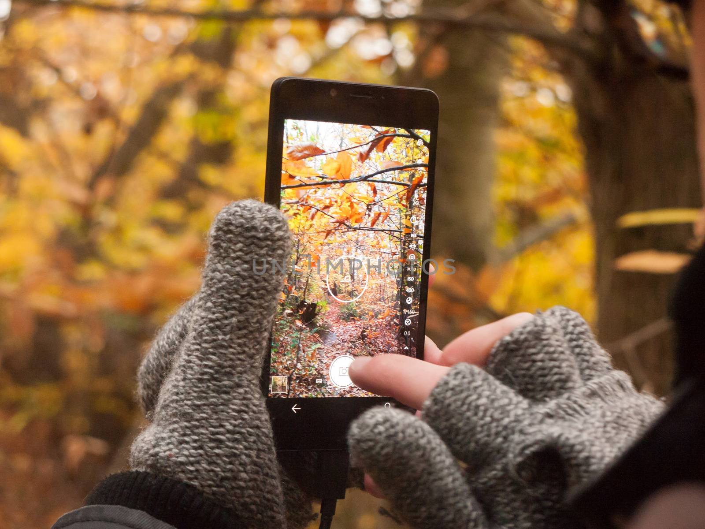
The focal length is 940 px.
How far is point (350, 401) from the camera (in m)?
0.37
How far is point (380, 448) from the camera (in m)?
0.28
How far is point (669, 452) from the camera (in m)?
0.23
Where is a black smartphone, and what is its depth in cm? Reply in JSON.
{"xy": [346, 244], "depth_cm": 36.6}
